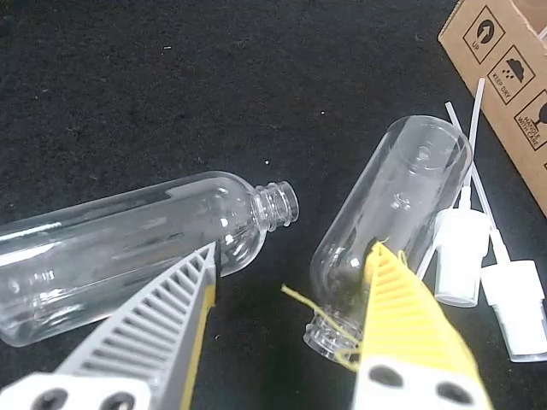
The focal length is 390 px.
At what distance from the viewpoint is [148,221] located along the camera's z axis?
145 mm

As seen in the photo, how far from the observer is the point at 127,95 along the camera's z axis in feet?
0.704

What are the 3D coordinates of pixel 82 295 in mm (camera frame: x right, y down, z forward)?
(-62, 33, 134)

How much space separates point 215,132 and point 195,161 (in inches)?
0.85

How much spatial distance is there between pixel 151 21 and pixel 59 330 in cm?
19.0

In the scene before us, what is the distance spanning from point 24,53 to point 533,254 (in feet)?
0.970

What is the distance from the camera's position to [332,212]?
194mm

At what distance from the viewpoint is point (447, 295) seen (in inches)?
6.74

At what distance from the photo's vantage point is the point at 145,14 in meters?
0.247

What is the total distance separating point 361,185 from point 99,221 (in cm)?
10.8

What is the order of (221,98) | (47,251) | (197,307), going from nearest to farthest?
(197,307)
(47,251)
(221,98)

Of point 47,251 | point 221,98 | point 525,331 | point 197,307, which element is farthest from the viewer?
point 221,98

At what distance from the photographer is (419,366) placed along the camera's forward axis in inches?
3.25

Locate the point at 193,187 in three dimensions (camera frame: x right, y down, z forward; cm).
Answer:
(-2.8, -0.5, 15.4)

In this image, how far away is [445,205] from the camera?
6.58 inches

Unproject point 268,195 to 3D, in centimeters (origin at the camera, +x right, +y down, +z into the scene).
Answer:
(0.2, -0.2, 15.8)

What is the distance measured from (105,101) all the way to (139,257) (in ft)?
0.362

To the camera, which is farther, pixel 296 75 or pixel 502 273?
pixel 296 75

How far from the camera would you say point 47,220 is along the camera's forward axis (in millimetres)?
146

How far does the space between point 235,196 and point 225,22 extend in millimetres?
149

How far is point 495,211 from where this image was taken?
20.6 centimetres

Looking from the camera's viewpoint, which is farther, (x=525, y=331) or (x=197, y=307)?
(x=525, y=331)
